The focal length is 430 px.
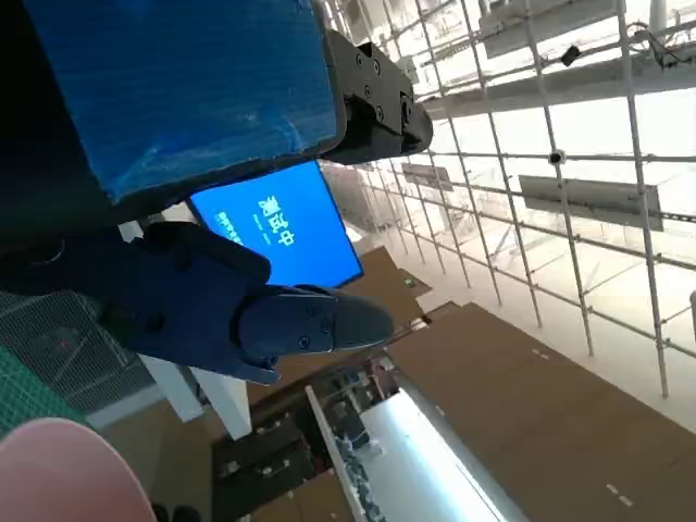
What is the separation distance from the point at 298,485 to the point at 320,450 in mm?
376

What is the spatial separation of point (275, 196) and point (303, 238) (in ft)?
0.487

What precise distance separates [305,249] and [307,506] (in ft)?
6.092

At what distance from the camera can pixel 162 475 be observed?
227.0 cm

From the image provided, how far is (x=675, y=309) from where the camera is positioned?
107.23 inches

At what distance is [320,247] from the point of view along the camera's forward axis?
126.3 centimetres

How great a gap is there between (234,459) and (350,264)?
2.347 metres

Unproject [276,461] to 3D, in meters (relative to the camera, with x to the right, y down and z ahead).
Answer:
(-0.473, 1.339, 2.869)

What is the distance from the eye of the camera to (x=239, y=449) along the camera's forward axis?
3103 mm

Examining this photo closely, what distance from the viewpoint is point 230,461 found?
3013mm

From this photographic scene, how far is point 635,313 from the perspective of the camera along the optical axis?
3.023 m

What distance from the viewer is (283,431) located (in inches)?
124.20

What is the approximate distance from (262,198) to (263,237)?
0.109 m

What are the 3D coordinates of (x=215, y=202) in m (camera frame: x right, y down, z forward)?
(-0.342, -0.159, 1.113)

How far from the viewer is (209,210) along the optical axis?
1.111 m

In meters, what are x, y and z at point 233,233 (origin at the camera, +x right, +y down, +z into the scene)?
(-0.306, -0.082, 1.149)

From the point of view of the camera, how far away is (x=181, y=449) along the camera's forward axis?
268.7 cm
